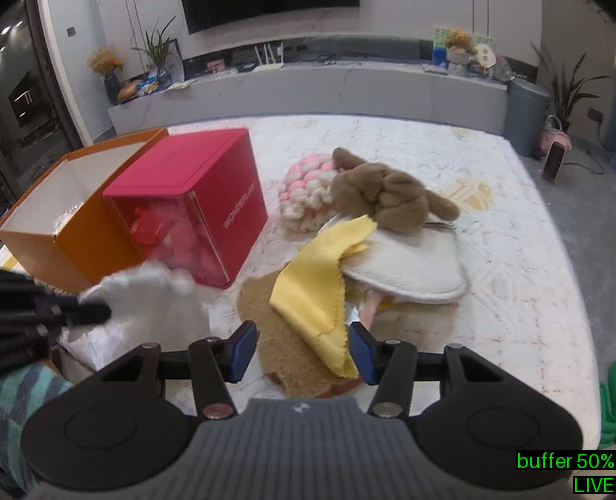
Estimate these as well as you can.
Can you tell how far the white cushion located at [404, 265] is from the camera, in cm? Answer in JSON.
{"estimate_cm": 19.2}

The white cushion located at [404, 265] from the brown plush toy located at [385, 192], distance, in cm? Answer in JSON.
{"estimate_cm": 6.9}

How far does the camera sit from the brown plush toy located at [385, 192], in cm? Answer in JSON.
{"estimate_cm": 22.8}

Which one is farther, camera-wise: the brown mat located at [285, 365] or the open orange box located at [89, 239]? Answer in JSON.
{"estimate": "open orange box"}

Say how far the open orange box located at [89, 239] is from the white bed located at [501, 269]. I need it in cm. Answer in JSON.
{"estimate_cm": 44.5}

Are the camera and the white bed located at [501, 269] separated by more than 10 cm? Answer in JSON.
{"estimate": true}

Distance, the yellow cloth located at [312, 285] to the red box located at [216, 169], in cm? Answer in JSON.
{"estimate_cm": 12.9}

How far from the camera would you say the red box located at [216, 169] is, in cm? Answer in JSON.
{"estimate_cm": 23.3}

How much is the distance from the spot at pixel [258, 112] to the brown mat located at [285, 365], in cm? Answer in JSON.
{"estimate_cm": 195.3}

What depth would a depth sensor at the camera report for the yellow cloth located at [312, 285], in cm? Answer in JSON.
{"estimate_cm": 20.3}

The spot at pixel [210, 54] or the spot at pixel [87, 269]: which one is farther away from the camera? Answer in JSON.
{"estimate": "spot at pixel [210, 54]"}

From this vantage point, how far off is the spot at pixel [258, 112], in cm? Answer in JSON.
{"estimate_cm": 179.1}

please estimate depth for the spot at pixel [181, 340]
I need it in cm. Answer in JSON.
{"estimate_cm": 20.4}

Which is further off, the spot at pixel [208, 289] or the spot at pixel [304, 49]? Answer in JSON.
{"estimate": "spot at pixel [304, 49]"}

